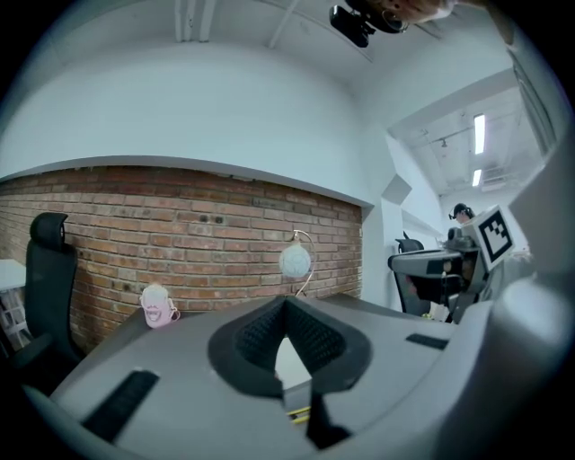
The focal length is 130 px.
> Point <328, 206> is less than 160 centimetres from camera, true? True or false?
True.
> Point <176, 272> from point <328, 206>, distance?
About 95.9 centimetres.
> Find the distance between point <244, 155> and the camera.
About 54.5 centimetres.
